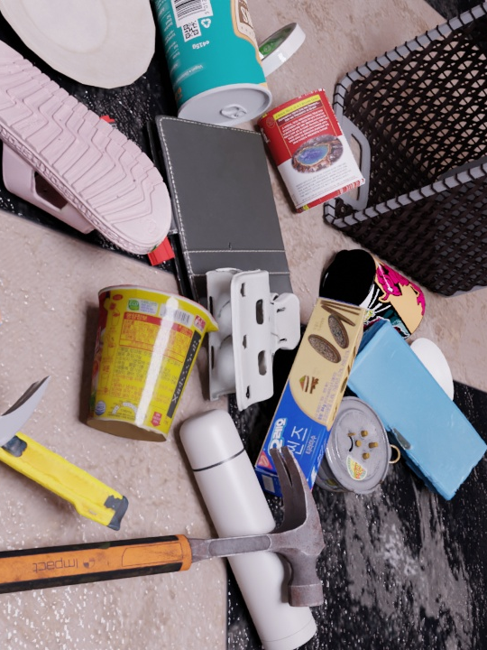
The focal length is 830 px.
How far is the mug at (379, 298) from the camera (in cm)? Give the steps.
Edge pixels: (325, 268), (424, 314)
Actual size ≈ 13.1 cm
Apparent size = √((424 - 325)² + (314 - 268)²) = 109 px
Distance = focal length × actual size / apparent size = 830 × 13.1 / 109 = 99.8 cm
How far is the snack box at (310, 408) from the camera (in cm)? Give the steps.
Edge pixels: (343, 302), (277, 495)
Actual size ≈ 20.7 cm
Apparent size = √((343 - 277)² + (495 - 302)²) = 204 px
Distance = focal length × actual size / apparent size = 830 × 20.7 / 204 = 84.2 cm
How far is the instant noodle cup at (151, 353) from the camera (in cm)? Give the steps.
Edge pixels: (151, 289), (151, 441)
Actual size ≈ 12.8 cm
Apparent size = 441 - 289 = 152 px
Distance = focal length × actual size / apparent size = 830 × 12.8 / 152 = 69.9 cm
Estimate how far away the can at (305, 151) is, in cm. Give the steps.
Edge pixels: (288, 100), (332, 198)
Actual size ≈ 12.4 cm
Apparent size = √((332 - 288)² + (198 - 100)²) = 107 px
Distance = focal length × actual size / apparent size = 830 × 12.4 / 107 = 96.2 cm
